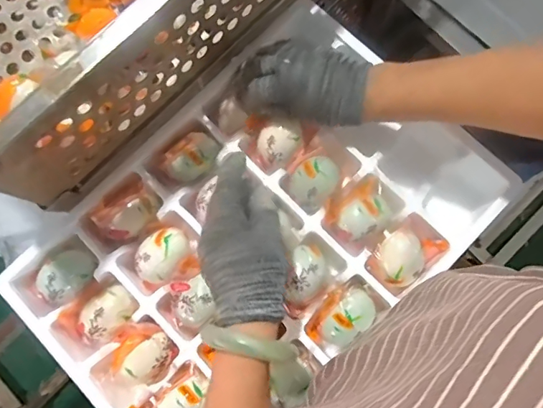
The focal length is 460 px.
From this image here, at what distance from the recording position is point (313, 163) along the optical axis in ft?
1.445

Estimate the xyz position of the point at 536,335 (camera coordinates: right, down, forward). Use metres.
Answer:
(0.118, 0.058, 0.206)

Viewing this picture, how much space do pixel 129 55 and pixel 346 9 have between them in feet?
1.377

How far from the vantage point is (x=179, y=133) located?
1.542 feet

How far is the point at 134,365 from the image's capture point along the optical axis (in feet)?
1.404

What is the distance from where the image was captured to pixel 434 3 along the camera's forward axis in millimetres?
611

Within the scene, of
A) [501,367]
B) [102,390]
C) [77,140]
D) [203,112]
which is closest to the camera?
[501,367]

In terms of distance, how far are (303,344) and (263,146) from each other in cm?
19.3

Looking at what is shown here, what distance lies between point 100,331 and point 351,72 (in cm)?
33.8

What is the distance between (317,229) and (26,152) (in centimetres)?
25.5

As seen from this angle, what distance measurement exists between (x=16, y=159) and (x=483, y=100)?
1.162 feet

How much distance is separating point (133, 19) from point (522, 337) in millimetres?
309

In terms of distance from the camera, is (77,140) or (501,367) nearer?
(501,367)

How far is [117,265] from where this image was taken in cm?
44.1

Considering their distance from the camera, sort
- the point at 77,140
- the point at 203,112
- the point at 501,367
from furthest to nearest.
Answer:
the point at 203,112
the point at 77,140
the point at 501,367

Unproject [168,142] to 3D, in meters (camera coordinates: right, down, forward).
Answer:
(-0.105, -0.064, 0.468)

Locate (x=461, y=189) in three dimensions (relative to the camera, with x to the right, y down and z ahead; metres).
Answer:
(0.208, -0.017, 0.496)

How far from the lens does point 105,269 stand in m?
0.441

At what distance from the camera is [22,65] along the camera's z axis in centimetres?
43.9

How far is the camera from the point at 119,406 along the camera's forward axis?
0.422 meters

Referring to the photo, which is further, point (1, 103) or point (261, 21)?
point (261, 21)

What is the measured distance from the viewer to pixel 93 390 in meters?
0.417
